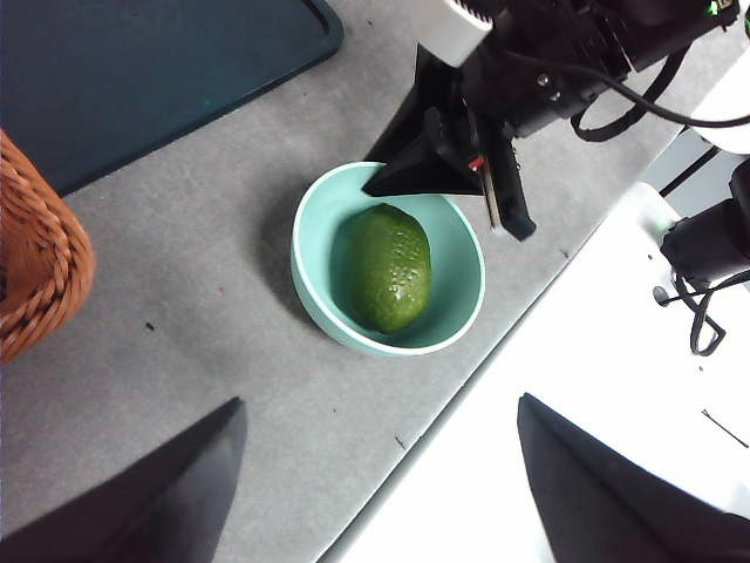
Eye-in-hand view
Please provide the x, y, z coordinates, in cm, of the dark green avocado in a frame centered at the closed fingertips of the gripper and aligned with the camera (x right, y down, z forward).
(0.1, -3.8, 18.9)
